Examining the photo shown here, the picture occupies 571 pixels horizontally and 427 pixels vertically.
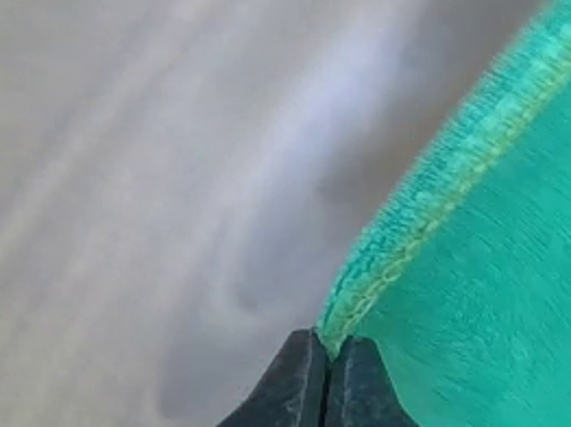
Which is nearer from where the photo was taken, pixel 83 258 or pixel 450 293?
pixel 450 293

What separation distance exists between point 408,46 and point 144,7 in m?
0.060

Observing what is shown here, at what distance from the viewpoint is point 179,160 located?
0.202m

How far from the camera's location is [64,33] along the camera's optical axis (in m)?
0.202

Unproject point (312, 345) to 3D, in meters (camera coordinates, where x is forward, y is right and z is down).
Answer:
(0.135, 0.004, 0.021)

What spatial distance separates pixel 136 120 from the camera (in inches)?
7.96

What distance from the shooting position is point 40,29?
20.3cm

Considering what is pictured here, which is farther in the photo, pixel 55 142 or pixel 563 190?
pixel 55 142

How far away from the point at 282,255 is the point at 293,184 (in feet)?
0.056

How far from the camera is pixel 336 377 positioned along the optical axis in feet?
0.387

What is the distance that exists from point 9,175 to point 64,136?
0.68 inches

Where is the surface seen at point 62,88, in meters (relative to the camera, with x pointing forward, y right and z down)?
(0.205, -0.051, -0.029)

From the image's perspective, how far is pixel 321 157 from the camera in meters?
0.194

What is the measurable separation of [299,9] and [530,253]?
0.073 m

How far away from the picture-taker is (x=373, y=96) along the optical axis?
189 millimetres

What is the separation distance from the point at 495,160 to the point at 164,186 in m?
0.077

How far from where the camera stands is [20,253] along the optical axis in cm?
21.4

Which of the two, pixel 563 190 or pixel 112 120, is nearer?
pixel 563 190

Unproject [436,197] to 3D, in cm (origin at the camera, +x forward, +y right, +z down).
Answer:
(17.7, 3.2, -0.3)

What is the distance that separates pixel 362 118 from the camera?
190 millimetres

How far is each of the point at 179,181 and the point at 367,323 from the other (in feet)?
0.182
